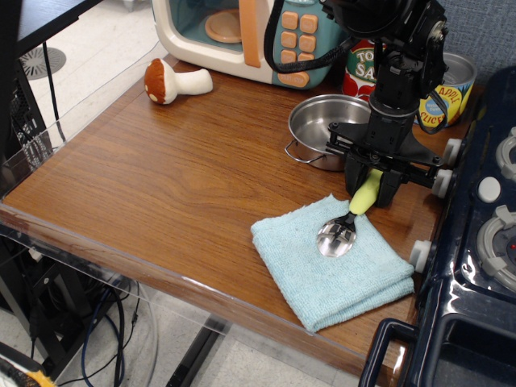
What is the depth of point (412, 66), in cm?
36.9
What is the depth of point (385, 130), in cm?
40.5
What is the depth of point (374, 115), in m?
0.40
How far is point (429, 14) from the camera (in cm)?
31.6
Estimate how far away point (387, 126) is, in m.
0.40
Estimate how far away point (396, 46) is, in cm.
31.7
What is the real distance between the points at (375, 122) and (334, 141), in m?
0.06
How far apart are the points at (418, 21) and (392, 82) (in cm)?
6.3
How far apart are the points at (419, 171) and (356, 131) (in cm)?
6.5
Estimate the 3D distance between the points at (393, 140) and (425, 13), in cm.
11.7
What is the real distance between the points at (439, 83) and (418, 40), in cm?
7.5
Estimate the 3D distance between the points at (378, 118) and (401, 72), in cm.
4.9
